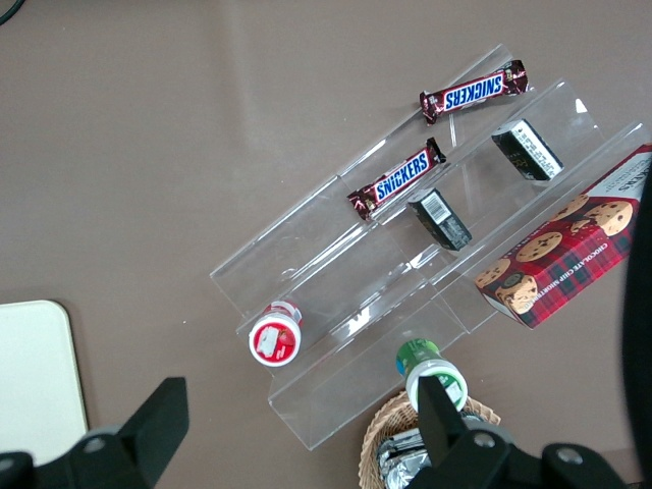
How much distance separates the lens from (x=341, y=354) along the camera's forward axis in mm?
506

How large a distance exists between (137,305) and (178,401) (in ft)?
1.711

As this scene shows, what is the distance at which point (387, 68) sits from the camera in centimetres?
57.1

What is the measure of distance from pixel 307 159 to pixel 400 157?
0.134 m

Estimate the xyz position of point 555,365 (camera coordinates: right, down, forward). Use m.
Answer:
(0.337, 0.187, 0.614)

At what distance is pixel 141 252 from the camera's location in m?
0.586

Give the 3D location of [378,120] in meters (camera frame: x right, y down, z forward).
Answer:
(0.066, -0.173, 0.578)

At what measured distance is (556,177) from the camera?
1.434 feet

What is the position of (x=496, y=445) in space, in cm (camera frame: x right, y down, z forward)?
(3.9, 4.8, 9.6)

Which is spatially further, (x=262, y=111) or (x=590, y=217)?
(x=262, y=111)

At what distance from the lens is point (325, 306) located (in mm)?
601

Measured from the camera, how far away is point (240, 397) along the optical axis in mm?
611

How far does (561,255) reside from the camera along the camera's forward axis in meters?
0.368

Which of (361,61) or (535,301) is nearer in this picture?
(535,301)

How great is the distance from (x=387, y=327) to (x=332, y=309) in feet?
0.426

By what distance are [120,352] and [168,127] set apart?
1.105ft

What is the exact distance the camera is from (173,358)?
603 mm

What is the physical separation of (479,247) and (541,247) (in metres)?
0.106

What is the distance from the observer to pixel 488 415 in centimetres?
58.4

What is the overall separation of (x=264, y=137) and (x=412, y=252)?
272 millimetres

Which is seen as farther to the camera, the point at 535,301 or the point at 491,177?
the point at 491,177
